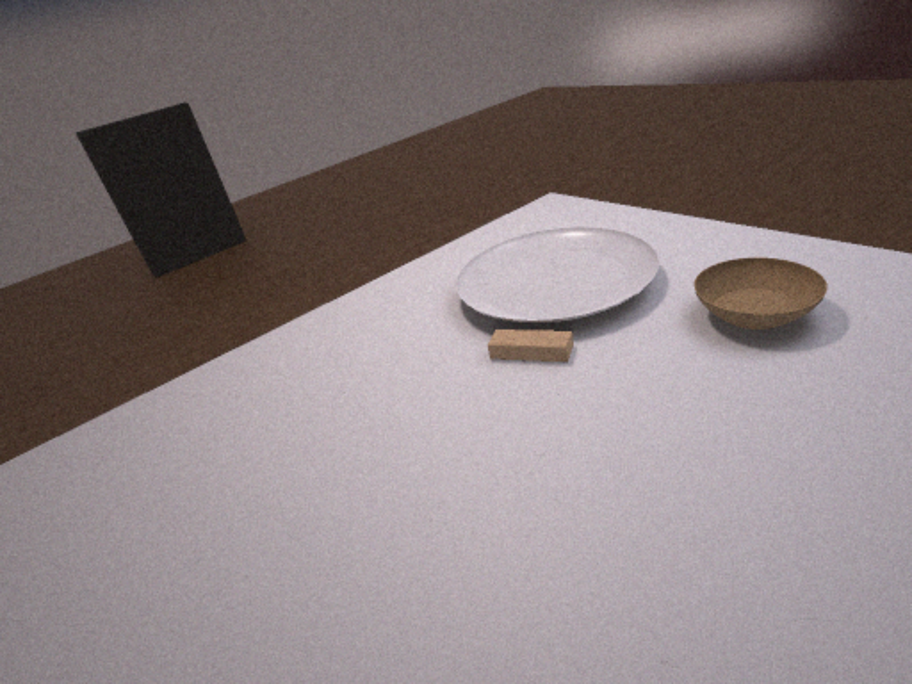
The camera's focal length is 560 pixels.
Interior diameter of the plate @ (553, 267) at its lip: 8.4 inches
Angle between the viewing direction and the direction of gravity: 58 degrees
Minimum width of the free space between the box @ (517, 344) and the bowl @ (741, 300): 4.4 inches
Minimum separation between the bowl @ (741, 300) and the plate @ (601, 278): 1.6 inches
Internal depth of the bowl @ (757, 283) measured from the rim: 0.9 inches
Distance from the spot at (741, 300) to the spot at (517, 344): 8.3 inches
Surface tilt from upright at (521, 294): 90 degrees
